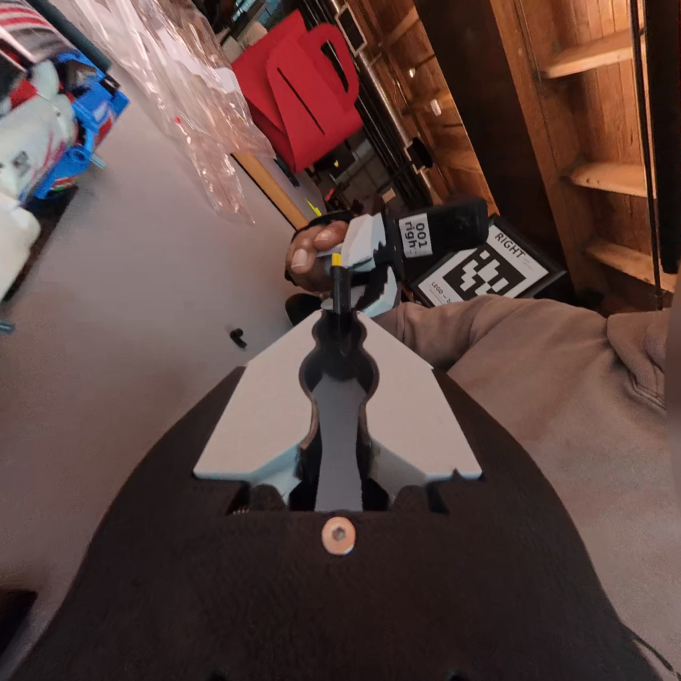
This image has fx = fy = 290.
Depth reading at the spot at 211,452?
68 mm.
does the spot at 600,280 sit further than 7000 mm away from the lens
No.
How far away from the viewer does the spot at 17,375 sit?
103 mm.
So how far away from us is the spot at 533,50 in this picture?
2966 mm.
What's the range from the camera to the spot at 478,241?
263 mm.
